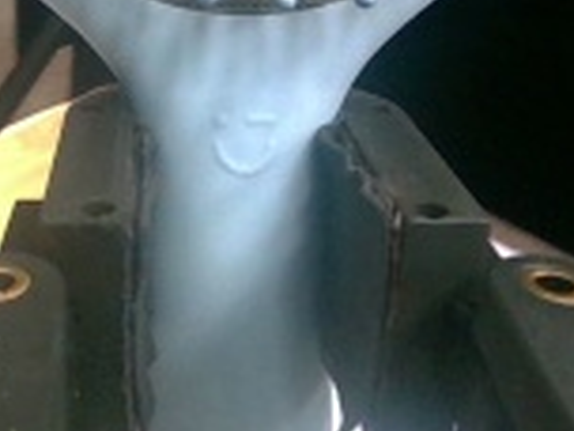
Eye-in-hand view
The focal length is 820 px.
[request] Find the real distance, not the image one, between the handle at (232, 296) and the spot at (398, 164). I need it in meters.
[reply] 0.024 meters
[request] Find the real distance, not the image one, between the spot at (330, 285) and the spot at (236, 258). I need it in meters.
[reply] 0.011 meters
[request] Find the real distance, not the image one, between the spot at (24, 323) and the spot at (77, 172). I need it in meters.
[reply] 0.022 meters
[request] Find the real distance, not the image one, between the spot at (130, 368) and the spot at (47, 353). I need it in meters.
[reply] 0.019 meters
[request] Please report the distance between the lens and the spot at (77, 172). I need it in meters.
[reply] 0.083 meters
[request] Is the spot at (236, 258) further back in the scene than the spot at (47, 353)? Answer yes or no.
[reply] yes
